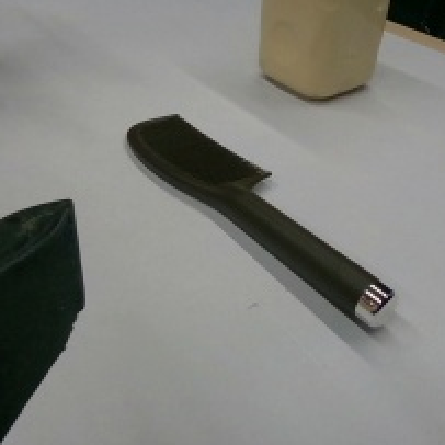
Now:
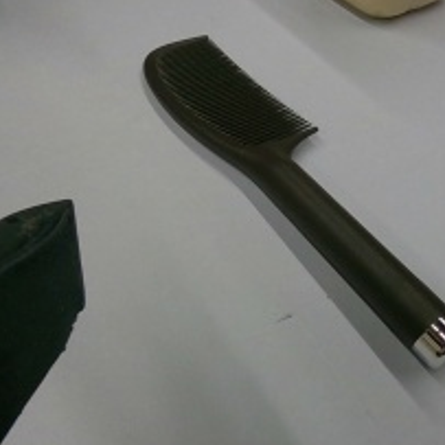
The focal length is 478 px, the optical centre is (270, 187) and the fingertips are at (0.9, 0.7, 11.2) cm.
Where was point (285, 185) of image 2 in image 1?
[247, 208]
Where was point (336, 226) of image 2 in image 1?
[288, 232]
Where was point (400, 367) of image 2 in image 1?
[346, 333]
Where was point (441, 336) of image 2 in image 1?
[374, 298]
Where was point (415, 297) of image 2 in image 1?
[351, 272]
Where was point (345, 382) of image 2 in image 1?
[303, 347]
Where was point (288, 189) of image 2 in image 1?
[249, 211]
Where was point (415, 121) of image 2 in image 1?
[349, 167]
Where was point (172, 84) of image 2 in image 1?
[151, 147]
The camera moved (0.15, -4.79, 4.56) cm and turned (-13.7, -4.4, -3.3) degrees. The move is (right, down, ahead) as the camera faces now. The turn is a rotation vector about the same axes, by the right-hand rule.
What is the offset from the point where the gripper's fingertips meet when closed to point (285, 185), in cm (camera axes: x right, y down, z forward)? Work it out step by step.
In image 1: (247, 208)
Lens distortion: small
Without the rotation = (247, 208) rotated by (13.7, 4.4, 3.3) degrees = (286, 92)
Parallax in y = 92 - 185 = -93 px
Pixels from centre = 92 - 187 = -95 px
Depth = (focal length * move down - pixels from centre * move ahead) / parallax = (478 * (-4.79) - (-95) * 4.56) / (-93) = (-2289.62 - (-433.2)) / (-93) = -1856.42 / (-93) = 20.0 cm
Right of the camera = (x - centre x) * depth / focal length = (285 - 270) * 20.0 / 478 = 0.6 cm
Down from the camera = (y - centre y) * depth / focal length = (185 - 187) * 20.0 / 478 = -0.1 cm
From the fingertips = (right, down, depth) - fingertips = (0.6, -0.1, 20.0) - (0.9, 0.7, 11.2) = (-0.3, -0.8, 8.8) cm
Between the fingers? no
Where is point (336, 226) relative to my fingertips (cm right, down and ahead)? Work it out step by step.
In image 1: (288, 232)
Lens distortion: small
Without the rotation = (288, 232) rotated by (13.7, 4.4, 3.3) degrees = (326, 119)
Parallax in y = 119 - 226 = -107 px
Pixels from centre = 119 - 187 = -68 px
Depth = (focal length * move down - pixels from centre * move ahead) / parallax = (478 * (-4.79) - (-68) * 4.56) / (-107) = (-2289.62 - (-310.08)) / (-107) = -1979.54 / (-107) = 18.5 cm
Right of the camera = (x - centre x) * depth / focal length = (336 - 270) * 18.5 / 478 = 2.6 cm
Down from the camera = (y - centre y) * depth / focal length = (226 - 187) * 18.5 / 478 = 1.5 cm
From the fingertips = (right, down, depth) - fingertips = (2.6, 1.5, 18.5) - (0.9, 0.7, 11.2) = (1.7, 0.8, 7.3) cm
Between the fingers? no
